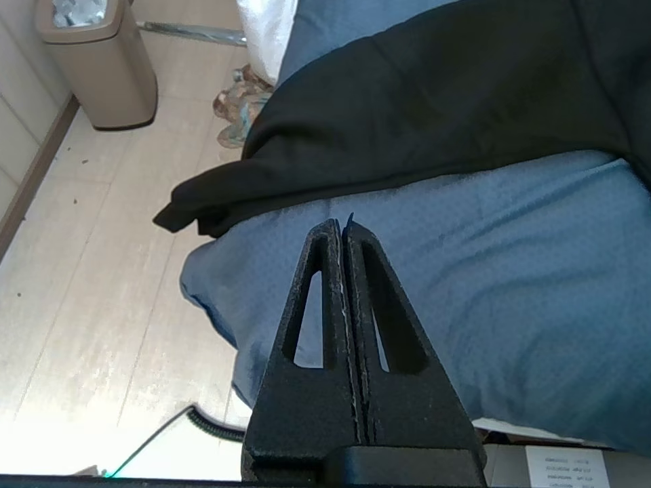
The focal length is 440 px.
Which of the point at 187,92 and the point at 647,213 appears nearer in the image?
the point at 647,213

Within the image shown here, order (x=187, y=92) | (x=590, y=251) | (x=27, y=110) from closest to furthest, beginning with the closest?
(x=590, y=251), (x=27, y=110), (x=187, y=92)

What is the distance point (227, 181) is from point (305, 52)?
158mm

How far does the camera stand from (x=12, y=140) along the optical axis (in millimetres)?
786

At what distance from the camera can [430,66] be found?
41.3 cm

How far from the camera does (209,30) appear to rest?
1.266 meters

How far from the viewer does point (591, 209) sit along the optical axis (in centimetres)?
37.0

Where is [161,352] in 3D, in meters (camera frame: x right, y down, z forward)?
(-0.371, 0.245, 0.969)

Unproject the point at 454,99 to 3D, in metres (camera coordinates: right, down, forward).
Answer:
(0.113, -0.128, 0.399)

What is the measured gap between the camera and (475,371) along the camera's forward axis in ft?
1.303

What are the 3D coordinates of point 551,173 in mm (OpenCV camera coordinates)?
(189, -59, 379)

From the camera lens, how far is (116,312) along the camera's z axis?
0.996 metres

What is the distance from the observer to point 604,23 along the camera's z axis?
428 millimetres

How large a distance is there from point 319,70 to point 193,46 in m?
0.978

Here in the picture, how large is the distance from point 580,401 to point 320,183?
303 millimetres

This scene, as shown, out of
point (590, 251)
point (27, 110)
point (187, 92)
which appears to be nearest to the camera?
point (590, 251)

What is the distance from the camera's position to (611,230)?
0.365 metres

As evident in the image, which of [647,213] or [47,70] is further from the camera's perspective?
[47,70]

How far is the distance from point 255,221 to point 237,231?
0.083ft

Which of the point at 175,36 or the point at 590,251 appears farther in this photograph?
the point at 175,36

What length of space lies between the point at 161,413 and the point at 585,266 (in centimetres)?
86.2

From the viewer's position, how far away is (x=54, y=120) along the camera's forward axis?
91.7 cm

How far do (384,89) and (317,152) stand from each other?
88mm
